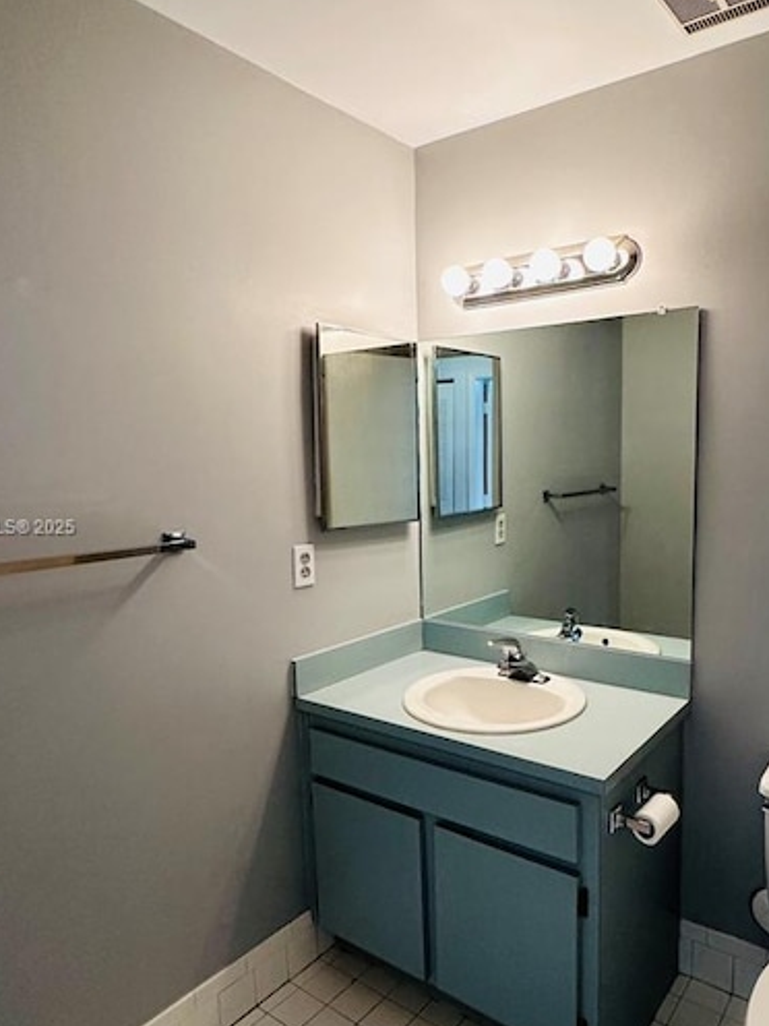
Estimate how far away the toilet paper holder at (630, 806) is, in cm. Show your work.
Endpoints: (608, 830), (651, 787)
Actual size ≈ 13.4 cm
Size in pixels = √((651 - 608)² + (830 - 787)²) = 61 px
Focal length ≈ 700 px
Depth = focal length · actual size / size in pixels = 700 · 13.4 / 61 = 153.8 cm
